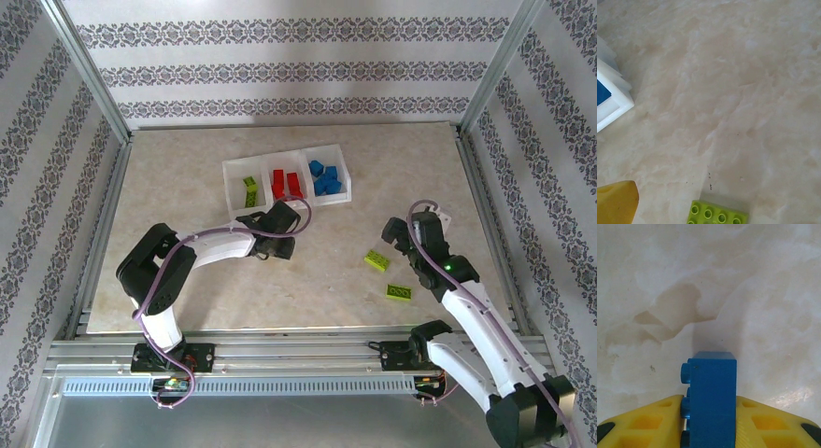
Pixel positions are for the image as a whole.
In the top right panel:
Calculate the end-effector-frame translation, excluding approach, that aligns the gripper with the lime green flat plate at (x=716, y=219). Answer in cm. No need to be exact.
Left by 2 centimetres; down by 11 centimetres.
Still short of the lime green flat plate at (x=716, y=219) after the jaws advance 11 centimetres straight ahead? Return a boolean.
False
